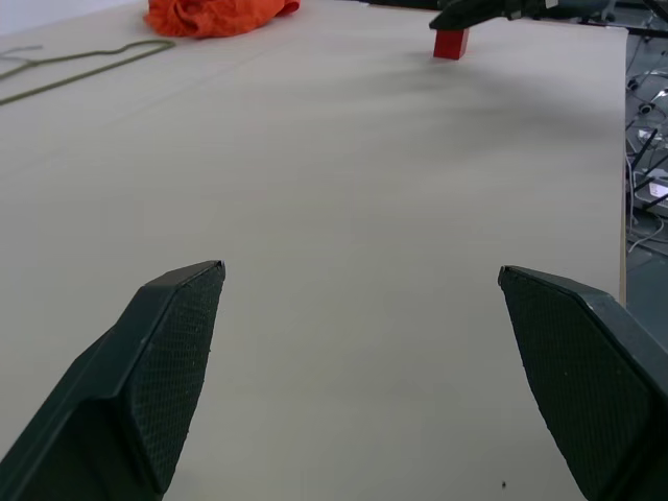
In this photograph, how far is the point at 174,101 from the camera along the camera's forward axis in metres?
0.424

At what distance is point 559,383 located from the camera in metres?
0.076

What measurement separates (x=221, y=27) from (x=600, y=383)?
674 millimetres

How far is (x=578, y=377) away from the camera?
71 mm

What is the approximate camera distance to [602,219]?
0.246m

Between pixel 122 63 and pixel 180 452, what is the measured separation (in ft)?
1.967

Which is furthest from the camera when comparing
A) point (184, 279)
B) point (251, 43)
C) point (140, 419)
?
point (251, 43)

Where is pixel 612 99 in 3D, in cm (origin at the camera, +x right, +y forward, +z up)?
(26.5, 38.6, 14.5)

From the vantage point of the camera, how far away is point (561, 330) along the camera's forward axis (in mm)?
77

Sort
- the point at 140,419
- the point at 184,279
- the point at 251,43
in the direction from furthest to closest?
the point at 251,43 > the point at 184,279 > the point at 140,419

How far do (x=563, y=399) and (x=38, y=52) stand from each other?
74.4 cm

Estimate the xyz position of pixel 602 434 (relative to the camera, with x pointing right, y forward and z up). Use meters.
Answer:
(0.043, 0.065, -0.029)

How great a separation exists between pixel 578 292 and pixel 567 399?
0.019 meters

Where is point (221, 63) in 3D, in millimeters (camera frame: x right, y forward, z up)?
(-142, 521, 241)

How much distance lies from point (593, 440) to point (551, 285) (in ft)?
0.096

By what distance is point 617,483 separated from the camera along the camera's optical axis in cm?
6.2

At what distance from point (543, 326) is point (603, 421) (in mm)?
22

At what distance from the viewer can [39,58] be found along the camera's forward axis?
1.818 ft

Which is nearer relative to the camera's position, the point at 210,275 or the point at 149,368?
the point at 149,368

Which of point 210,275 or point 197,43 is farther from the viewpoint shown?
point 197,43

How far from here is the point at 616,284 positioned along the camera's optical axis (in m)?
0.204

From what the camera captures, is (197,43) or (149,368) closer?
(149,368)

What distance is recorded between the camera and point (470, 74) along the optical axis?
1.488 ft
